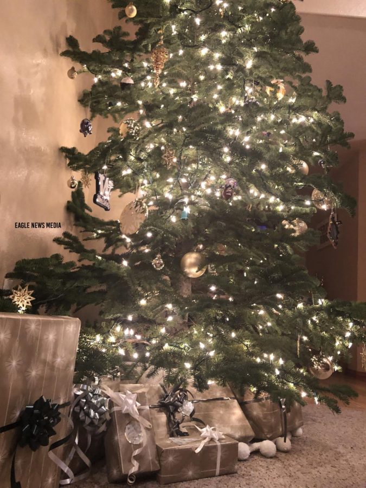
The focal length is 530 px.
(1) Give the depth of the wrapped present near 129,436 relative to the camera.
Solution: 1.58 m
(2) Give the depth of point 258,55 relative to the camera.
Solution: 1.96 m
(3) Give the depth of point 244,136 relative to the camera.
Solution: 2.06 m
(4) Give the depth of point 1,193 relative to the camera.
Solution: 1.79 m
(5) Give the depth of point 172,376 relative to the camera.
Solution: 1.74 m
(6) How far is the wrapped present near 129,436 away from point 258,55?
Solution: 1.40 m
